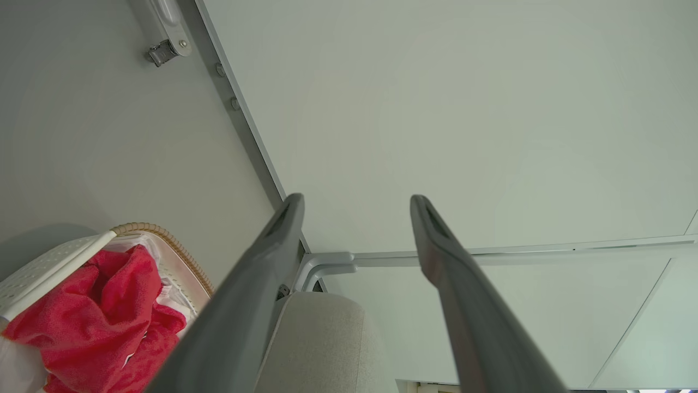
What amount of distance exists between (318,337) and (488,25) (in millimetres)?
743

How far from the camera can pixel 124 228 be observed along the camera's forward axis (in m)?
0.306

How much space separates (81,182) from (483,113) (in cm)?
75.1

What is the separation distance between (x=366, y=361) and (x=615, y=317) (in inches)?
36.52

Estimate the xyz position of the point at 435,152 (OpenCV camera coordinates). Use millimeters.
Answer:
(215, -88, 669)

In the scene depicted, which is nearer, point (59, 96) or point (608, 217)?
point (59, 96)

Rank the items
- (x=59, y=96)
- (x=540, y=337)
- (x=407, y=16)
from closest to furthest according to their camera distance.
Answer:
(x=59, y=96) < (x=407, y=16) < (x=540, y=337)

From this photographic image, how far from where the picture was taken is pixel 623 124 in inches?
21.22

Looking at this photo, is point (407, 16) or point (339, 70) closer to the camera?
point (407, 16)

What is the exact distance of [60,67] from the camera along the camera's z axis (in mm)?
367

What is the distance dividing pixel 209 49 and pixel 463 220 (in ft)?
2.714

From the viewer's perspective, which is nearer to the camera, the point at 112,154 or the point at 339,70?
the point at 112,154

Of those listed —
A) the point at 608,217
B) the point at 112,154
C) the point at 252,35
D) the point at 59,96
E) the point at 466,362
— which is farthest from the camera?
the point at 608,217

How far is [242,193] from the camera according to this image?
748 mm

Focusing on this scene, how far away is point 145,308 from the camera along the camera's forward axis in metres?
0.277

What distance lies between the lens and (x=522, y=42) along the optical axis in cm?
49.8

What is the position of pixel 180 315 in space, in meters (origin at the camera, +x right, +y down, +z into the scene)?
(-0.265, 0.200, 0.407)

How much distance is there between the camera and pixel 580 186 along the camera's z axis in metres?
0.643

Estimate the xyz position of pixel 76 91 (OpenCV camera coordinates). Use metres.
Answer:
(-0.419, -0.147, 0.386)

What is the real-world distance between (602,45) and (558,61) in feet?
0.246

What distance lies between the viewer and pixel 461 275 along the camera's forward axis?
70mm

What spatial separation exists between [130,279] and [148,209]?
0.246m

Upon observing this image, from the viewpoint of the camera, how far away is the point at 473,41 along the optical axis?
0.514 m
